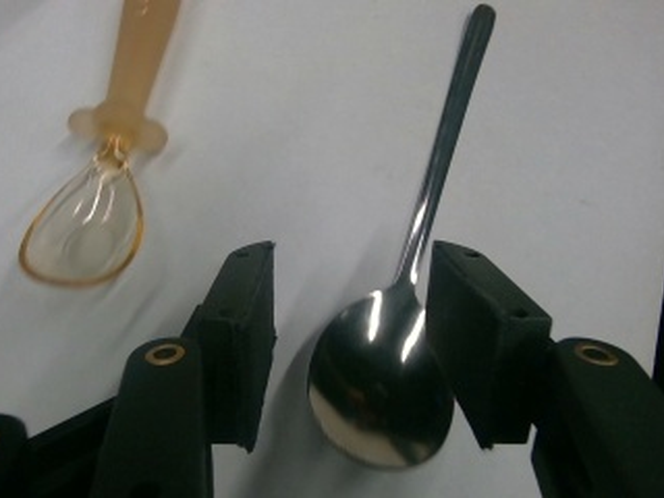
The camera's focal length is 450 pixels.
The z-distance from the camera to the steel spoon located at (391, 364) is 101 millimeters.
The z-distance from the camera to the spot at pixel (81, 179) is 130 millimeters.
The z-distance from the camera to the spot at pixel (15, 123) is 134 millimeters.
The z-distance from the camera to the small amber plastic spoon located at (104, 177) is 126 millimeters.
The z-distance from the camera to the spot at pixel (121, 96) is 132 millimeters.
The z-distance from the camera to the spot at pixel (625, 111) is 182 millimeters.
